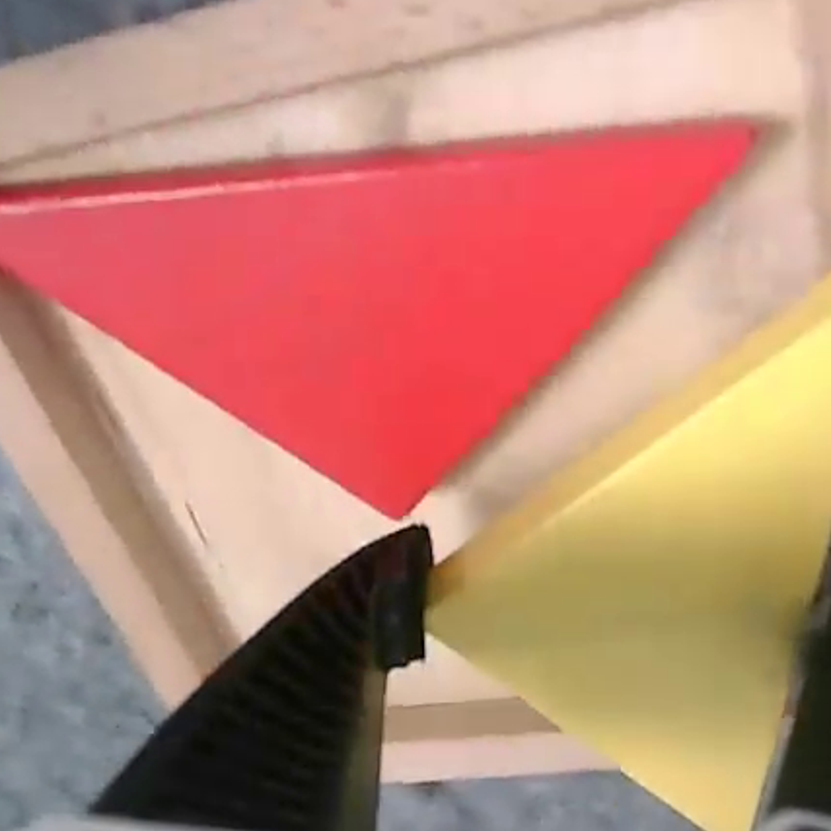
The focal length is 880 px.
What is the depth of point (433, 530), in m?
0.137
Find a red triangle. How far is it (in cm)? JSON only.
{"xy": [368, 304], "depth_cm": 11.0}
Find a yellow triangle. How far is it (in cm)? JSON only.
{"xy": [637, 598], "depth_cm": 10.8}
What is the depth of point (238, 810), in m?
0.079
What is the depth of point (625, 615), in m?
0.110
